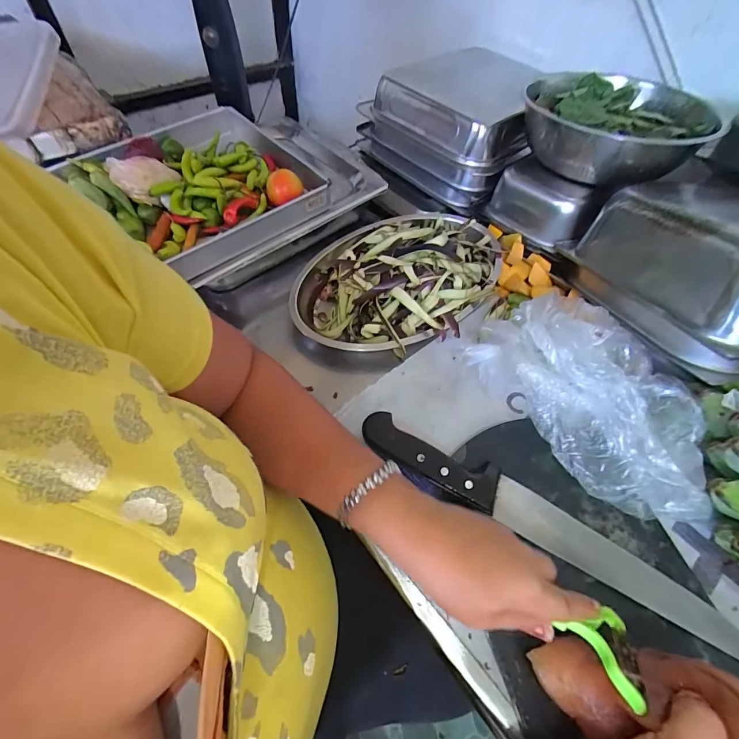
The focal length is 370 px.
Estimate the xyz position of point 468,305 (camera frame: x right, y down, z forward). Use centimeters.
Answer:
(12.5, -8.0, 46.5)

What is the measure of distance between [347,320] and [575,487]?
0.307m

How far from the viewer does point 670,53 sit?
1.820 ft

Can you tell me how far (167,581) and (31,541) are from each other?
0.048m

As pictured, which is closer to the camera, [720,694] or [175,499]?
[175,499]

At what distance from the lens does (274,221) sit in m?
0.443

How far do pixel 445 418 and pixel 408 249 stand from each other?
0.208 metres

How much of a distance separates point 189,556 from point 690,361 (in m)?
0.466

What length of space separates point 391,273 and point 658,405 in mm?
321

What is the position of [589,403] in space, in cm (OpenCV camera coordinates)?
(20.9, 3.3, 35.2)

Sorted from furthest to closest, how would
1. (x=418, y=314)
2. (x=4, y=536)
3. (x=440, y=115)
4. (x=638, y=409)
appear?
(x=440, y=115), (x=418, y=314), (x=638, y=409), (x=4, y=536)

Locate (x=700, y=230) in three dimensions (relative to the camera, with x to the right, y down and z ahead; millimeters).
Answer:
(319, -134, 356)

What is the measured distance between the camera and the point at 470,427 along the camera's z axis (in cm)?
41.6

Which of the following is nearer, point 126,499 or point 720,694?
point 126,499

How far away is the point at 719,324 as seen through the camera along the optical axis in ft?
1.148

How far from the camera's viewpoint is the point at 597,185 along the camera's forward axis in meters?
0.507

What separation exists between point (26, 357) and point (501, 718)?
0.392 m

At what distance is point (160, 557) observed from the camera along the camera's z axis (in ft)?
0.467

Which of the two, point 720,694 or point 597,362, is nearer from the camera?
point 720,694

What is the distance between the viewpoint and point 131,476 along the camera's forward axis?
139 millimetres

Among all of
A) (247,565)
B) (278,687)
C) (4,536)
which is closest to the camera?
(4,536)

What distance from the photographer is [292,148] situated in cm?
60.9

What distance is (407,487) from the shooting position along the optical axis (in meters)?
0.279
